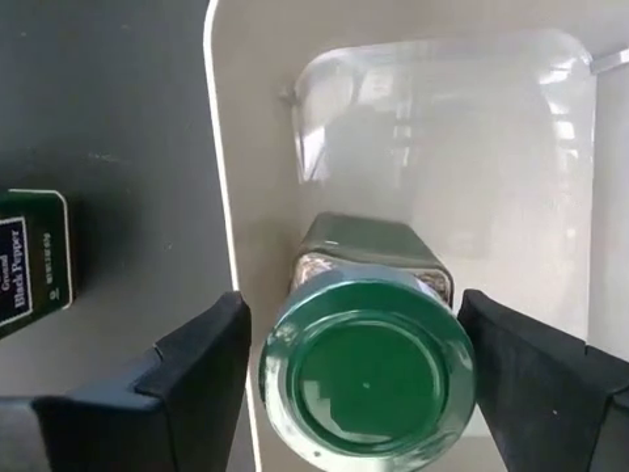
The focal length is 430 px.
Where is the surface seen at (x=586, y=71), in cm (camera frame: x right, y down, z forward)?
(10.9, -6.6, 17.0)

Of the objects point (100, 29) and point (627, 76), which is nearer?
point (627, 76)

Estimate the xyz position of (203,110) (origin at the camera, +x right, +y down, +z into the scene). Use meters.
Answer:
(-0.052, -0.058, 0.197)

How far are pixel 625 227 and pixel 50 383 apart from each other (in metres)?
0.29

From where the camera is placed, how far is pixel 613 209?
16.8 centimetres

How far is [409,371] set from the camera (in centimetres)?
8.7

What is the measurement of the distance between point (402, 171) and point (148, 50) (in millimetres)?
129

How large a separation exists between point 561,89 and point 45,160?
0.785 feet

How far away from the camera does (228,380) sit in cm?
8.3

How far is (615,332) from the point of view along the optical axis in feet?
0.56

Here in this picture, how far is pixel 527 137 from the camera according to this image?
7.07 inches

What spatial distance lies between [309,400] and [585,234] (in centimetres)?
15.8

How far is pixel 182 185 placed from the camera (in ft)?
0.67

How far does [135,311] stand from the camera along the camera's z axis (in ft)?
0.72

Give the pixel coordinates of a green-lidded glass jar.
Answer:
(367, 371)

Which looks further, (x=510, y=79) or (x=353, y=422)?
(x=510, y=79)

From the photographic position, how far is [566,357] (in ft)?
0.23
